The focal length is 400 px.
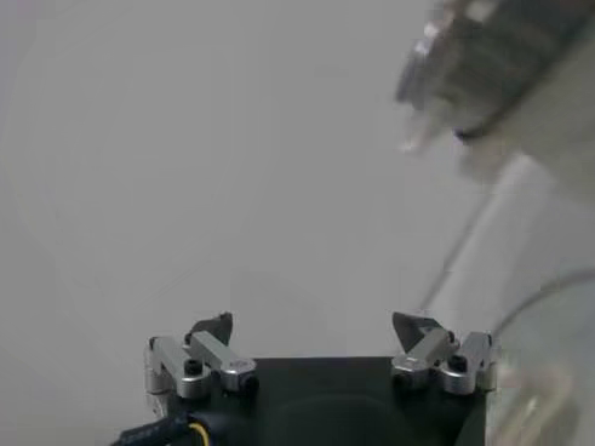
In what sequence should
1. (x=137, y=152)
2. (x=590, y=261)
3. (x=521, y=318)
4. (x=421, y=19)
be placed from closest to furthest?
(x=590, y=261)
(x=521, y=318)
(x=421, y=19)
(x=137, y=152)

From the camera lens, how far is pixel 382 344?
0.684 meters

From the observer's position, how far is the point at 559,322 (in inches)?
13.77

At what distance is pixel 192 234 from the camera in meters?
0.690

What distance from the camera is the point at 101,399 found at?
0.744 m

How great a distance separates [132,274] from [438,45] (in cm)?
62.8

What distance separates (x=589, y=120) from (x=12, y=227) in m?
0.850

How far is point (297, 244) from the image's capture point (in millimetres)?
676

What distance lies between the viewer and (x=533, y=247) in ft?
1.487

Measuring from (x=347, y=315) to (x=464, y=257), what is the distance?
21.4cm

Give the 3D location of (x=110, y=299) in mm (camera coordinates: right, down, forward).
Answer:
(-341, 140, 718)

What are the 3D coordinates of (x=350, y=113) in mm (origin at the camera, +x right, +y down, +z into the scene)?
(85, -176, 642)

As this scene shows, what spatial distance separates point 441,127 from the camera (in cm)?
31.8

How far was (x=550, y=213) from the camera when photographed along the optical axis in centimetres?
45.1

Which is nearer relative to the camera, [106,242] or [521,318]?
[521,318]

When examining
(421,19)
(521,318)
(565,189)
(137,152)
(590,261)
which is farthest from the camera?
(137,152)

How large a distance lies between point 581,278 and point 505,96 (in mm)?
189

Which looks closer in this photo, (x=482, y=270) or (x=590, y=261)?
(x=590, y=261)

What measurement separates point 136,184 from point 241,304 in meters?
0.278

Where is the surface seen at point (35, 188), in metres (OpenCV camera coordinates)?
(-0.471, -0.062, 0.704)

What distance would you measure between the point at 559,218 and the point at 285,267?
1.322 feet

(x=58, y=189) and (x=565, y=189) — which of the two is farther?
(x=58, y=189)

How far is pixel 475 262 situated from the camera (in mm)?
572
